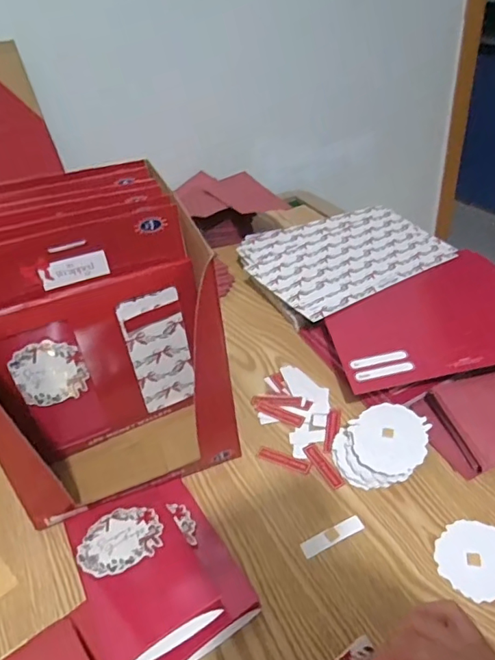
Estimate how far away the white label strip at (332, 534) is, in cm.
44.8
